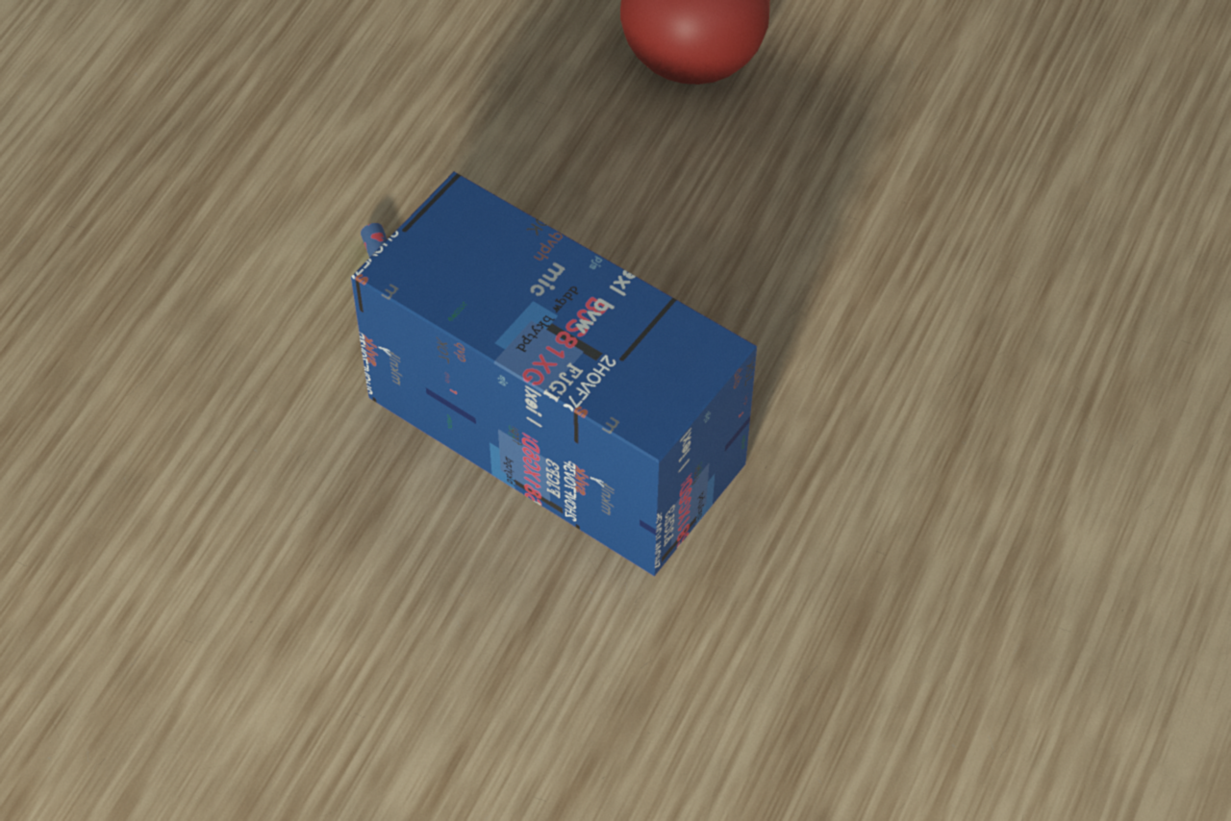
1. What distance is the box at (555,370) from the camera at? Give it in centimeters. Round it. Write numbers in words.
ninety-one centimetres
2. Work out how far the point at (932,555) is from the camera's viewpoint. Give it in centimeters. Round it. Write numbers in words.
ninety-seven centimetres
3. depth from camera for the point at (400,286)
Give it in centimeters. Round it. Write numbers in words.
ninety-three centimetres
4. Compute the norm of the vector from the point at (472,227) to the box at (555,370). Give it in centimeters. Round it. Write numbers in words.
eight centimetres
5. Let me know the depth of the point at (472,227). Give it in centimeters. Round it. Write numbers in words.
ninety-five centimetres
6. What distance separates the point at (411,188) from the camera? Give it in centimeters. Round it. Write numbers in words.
one hundred seven centimetres
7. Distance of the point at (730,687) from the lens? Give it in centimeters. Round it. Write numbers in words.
ninety-three centimetres
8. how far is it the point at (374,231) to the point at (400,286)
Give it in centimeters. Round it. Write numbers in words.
twelve centimetres
